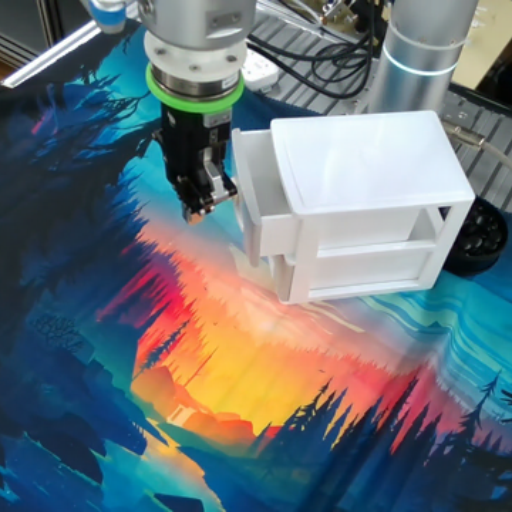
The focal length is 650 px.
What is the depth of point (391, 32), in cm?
102.5
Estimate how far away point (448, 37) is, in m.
0.977
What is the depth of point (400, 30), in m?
0.998
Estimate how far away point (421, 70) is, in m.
1.025
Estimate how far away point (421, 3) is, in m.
0.947
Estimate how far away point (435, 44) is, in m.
0.985
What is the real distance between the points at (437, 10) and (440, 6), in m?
0.007
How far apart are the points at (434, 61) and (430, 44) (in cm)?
3.4
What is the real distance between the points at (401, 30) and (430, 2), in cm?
6.9
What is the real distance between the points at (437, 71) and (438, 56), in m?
0.031
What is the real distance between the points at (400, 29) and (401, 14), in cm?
2.2
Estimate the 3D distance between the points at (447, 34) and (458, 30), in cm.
1.9
